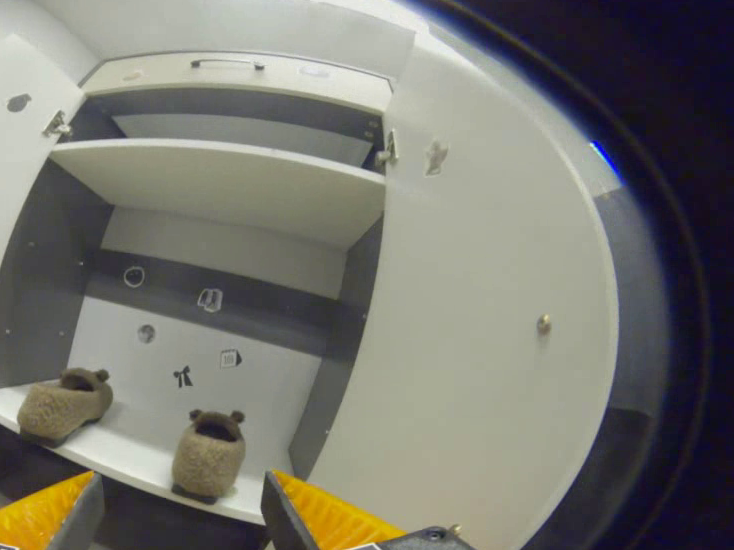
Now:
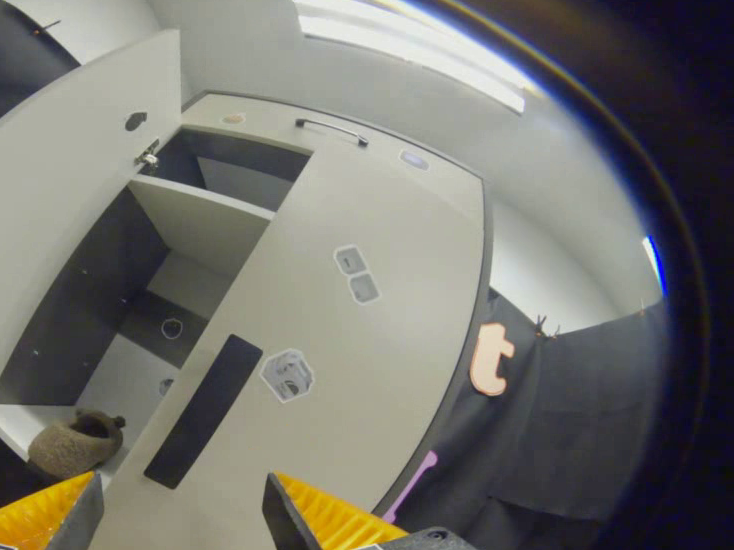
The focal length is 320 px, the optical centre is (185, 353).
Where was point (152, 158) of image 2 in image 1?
[66, 128]
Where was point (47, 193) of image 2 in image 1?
out of view
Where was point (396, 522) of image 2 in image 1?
hidden
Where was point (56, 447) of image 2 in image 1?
[38, 407]
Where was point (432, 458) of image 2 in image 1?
hidden
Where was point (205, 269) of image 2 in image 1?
[150, 217]
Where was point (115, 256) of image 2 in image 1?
[57, 224]
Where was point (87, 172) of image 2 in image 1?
[6, 154]
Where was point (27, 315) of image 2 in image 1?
out of view
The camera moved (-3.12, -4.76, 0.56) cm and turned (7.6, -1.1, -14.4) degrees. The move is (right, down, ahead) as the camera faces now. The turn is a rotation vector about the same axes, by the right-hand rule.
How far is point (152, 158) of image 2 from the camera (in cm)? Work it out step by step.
Same point in image 1: (66, 128)
Lens distortion: too large to triangulate
Depth by eye ≈ 40.8 cm
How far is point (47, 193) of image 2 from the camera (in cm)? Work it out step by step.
Same point in image 1: out of view, so can't triangulate
Depth by eye ≈ 30.5 cm
